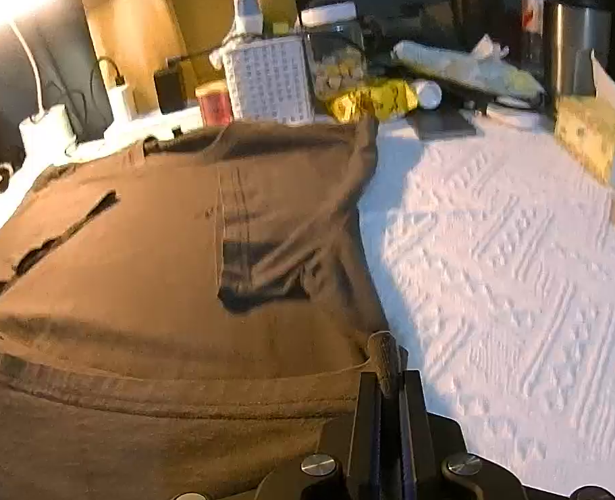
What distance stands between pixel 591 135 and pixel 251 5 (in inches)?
15.91

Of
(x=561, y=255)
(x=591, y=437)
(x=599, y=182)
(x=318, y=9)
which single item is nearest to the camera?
(x=591, y=437)

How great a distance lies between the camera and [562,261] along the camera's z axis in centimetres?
23.0

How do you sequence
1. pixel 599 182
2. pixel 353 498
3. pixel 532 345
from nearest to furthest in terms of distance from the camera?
pixel 353 498, pixel 532 345, pixel 599 182

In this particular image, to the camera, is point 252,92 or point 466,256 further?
point 252,92

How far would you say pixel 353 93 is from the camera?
0.442 m

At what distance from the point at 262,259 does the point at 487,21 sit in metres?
0.663

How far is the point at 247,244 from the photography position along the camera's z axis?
0.952 ft

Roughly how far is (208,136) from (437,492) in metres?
0.439

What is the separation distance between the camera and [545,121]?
16.15 inches

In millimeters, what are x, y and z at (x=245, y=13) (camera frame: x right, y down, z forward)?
(-88, -286, 449)

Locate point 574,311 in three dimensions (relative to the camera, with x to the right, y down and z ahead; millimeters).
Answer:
(148, 34, 197)

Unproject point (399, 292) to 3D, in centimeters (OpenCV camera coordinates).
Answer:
(5.3, 2.5, 23.9)

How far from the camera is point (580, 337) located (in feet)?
0.599

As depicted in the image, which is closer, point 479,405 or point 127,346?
point 479,405

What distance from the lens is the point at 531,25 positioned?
0.421 m

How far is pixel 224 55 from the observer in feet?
1.437

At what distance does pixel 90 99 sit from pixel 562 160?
2.195 feet

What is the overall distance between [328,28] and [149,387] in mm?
399

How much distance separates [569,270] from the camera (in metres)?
0.223

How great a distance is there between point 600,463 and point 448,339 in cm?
10.1

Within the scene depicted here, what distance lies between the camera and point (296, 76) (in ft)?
1.485

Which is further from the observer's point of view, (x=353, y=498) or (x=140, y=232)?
(x=140, y=232)
